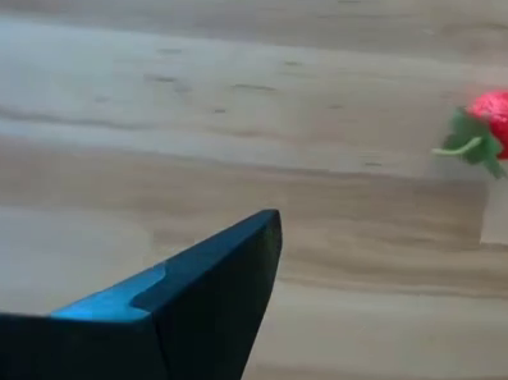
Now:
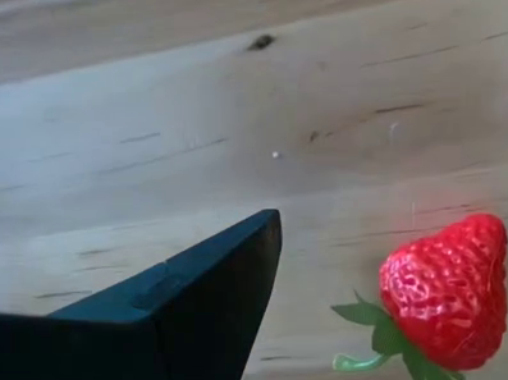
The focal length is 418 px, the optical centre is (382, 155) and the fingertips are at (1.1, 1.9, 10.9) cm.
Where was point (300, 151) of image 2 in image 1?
[443, 34]
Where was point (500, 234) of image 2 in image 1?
out of view
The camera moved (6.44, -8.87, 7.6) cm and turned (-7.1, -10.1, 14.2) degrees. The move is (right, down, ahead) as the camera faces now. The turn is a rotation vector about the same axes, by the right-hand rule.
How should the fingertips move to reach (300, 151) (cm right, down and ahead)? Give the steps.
In image 1: (443, 34)
Lens distortion: small
With the camera's turn undone = (443, 34) rotated by (7.1, 10.1, -14.2) degrees = (484, -52)
Parallax in y = -52 - 151 = -203 px
Pixels from centre = -52 - 155 = -207 px
Depth = (focal length * move down - pixels from centre * move ahead) / parallax = (418 * (-8.87) - (-207) * 7.6) / (-203) = (-3707.66 - (-1573.2)) / (-203) = -2134.46 / (-203) = 10.5 cm
Right of the camera = (x - centre x) * depth / focal length = (300 - 382) * 10.5 / 418 = -2.1 cm
Down from the camera = (y - centre y) * depth / focal length = (151 - 155) * 10.5 / 418 = -0.1 cm
From the fingertips = (right, down, depth) - fingertips = (-2.1, -0.1, 10.5) - (1.1, 1.9, 10.9) = (-3.2, -2.0, -0.4) cm
Between the fingers? no
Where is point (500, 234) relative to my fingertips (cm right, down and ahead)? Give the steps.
In image 1: out of view, so can't triangulate
Depth by eye ≈ 10.0 cm
Right of the camera = (x - centre x) * depth / focal length = (500 - 382) * 10.0 / 418 = 2.8 cm
Down from the camera = (y - centre y) * depth / focal length = (234 - 155) * 10.0 / 418 = 1.9 cm
From the fingertips = (right, down, depth) - fingertips = (2.8, 1.9, 10.0) - (1.1, 1.9, 10.9) = (1.7, 0.0, -0.9) cm
Between the fingers? yes
